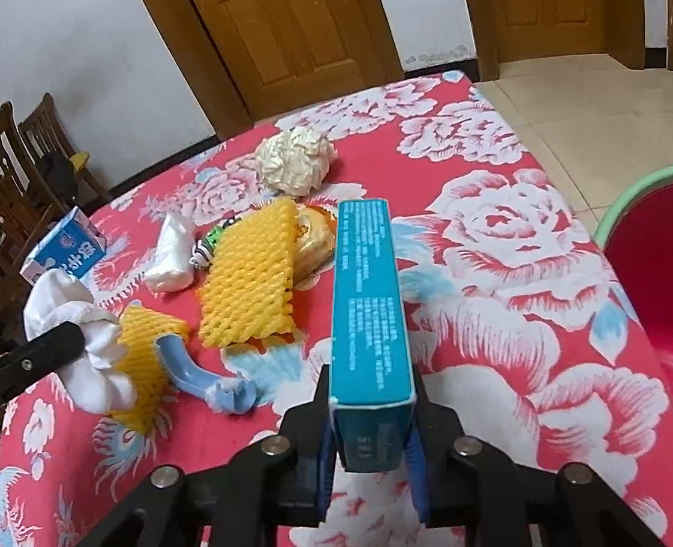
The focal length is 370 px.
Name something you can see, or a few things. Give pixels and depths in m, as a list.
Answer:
- counter (577, 322): 0.139 m
- teal box (366, 298): 0.103 m

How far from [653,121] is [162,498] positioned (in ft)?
5.47

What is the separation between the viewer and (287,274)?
18.7 cm

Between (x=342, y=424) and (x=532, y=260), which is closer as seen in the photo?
(x=342, y=424)

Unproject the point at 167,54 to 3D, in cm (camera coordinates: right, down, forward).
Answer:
(-83.2, -104.4, 141.2)

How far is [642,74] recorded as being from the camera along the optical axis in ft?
3.84

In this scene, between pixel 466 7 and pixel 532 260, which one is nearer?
pixel 532 260

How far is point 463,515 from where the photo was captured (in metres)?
0.06

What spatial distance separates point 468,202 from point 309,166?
0.11 m

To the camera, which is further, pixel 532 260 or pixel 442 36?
pixel 442 36

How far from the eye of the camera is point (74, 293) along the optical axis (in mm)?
170

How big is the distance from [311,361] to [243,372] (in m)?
0.04

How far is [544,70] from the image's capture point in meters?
1.40

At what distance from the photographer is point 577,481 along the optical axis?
5.7 cm

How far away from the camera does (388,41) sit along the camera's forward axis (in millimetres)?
1382

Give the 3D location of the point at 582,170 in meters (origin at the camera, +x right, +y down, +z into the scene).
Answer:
(0.754, -0.327, 0.925)

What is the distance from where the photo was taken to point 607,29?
1256 mm

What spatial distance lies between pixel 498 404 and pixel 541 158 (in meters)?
1.15
